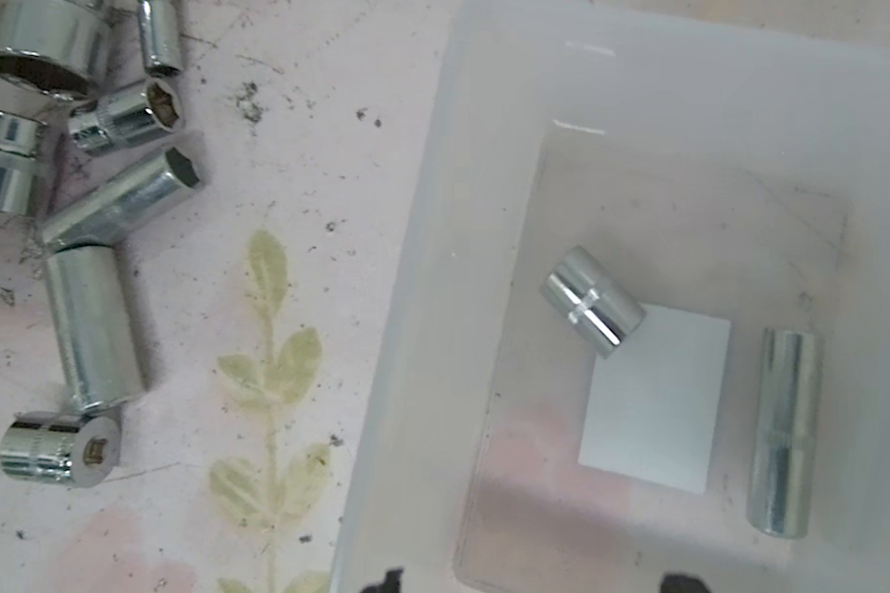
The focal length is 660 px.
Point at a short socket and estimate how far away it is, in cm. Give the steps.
Location: (593, 302)
Opposite edges: (555, 264), (627, 337)
Span in the image = √((627 − 555)² + (337 − 264)²) = 103 px
Actual span ≈ 2.8 cm
Distance from the camera = focal length × actual span / span in the image = 660 × 2.8 / 103 = 17.9 cm
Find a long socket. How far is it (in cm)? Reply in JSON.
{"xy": [783, 433], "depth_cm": 16.9}
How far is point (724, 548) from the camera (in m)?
0.181
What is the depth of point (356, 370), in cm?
20.5
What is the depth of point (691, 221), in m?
0.189
